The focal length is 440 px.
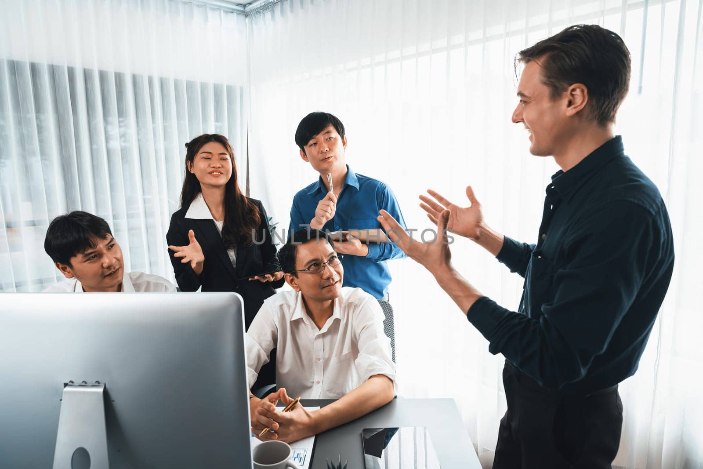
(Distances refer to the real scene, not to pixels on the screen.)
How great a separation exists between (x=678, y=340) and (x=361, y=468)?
5.22 ft

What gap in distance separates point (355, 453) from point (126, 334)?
2.09ft

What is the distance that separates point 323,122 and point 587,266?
163 centimetres

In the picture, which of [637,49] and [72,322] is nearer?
[72,322]

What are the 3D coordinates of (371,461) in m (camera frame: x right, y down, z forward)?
(0.05, 0.54, 1.04)

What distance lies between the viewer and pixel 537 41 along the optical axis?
81.8 inches

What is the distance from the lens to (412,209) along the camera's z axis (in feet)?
8.95

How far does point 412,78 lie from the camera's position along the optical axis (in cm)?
266

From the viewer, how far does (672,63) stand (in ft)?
5.72

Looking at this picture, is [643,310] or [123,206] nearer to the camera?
[643,310]

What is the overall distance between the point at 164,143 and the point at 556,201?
2.97m

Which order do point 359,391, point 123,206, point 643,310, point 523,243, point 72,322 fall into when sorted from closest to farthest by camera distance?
point 72,322
point 643,310
point 359,391
point 523,243
point 123,206

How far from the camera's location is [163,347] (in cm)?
73

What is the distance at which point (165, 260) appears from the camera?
11.1 ft

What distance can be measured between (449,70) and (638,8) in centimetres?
89

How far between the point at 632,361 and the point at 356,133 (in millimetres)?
2266

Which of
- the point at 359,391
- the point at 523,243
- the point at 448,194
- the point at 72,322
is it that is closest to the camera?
the point at 72,322

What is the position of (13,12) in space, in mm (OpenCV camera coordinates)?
(-2081, -1370, 2689)

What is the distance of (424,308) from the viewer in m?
2.75

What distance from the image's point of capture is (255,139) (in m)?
3.80

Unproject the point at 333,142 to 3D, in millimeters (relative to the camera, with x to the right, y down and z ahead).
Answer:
(-94, -483, 2297)

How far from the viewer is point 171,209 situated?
3.39 metres
